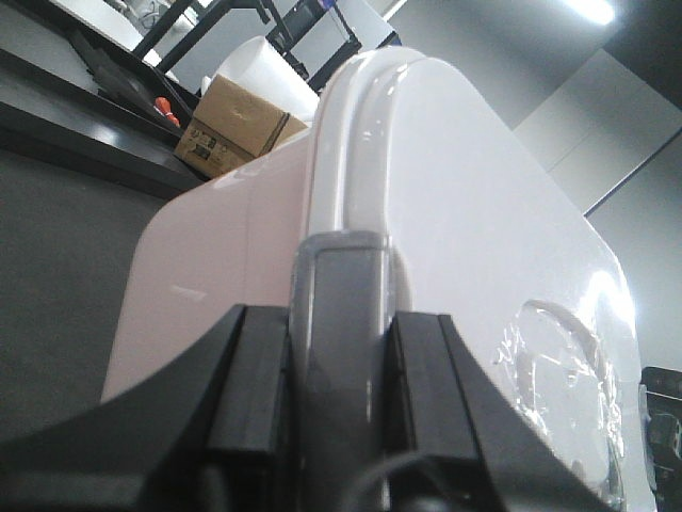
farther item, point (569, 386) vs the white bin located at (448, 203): Point (569, 386).
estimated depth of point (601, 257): 29 centimetres.
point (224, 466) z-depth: 7 centimetres.
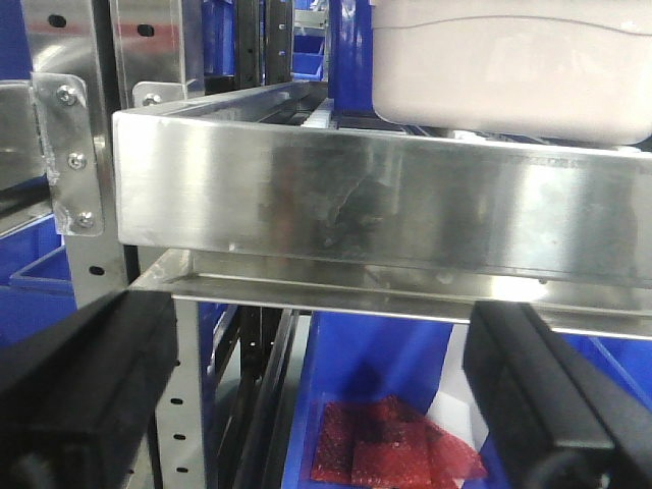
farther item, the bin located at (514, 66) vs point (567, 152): The bin located at (514, 66).
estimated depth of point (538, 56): 45 centimetres.
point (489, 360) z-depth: 10 centimetres.
